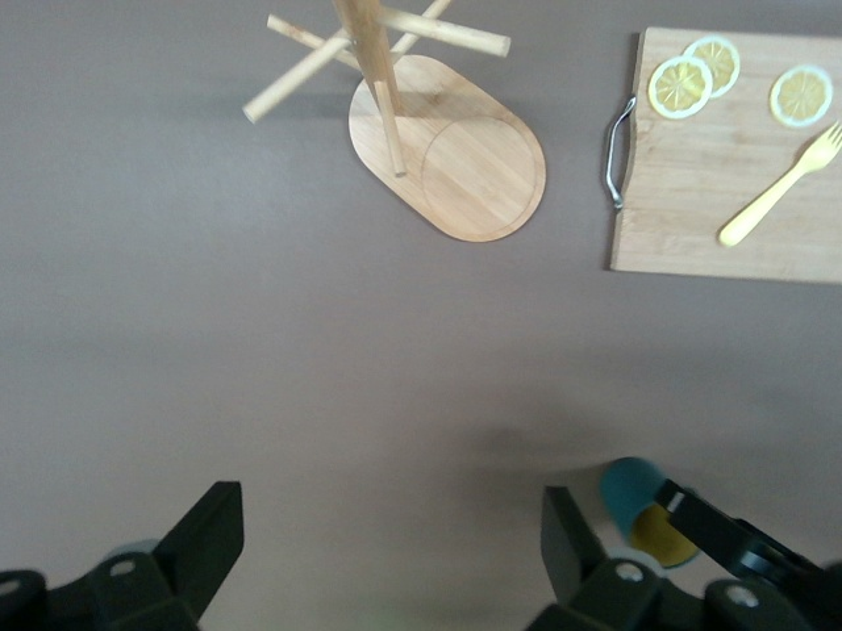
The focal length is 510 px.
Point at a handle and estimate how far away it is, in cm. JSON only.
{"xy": [734, 230], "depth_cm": 52.7}
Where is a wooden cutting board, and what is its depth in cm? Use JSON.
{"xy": [697, 170], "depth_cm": 51.9}
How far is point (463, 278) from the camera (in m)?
0.557
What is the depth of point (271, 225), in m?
0.548
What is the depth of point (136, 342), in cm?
57.4
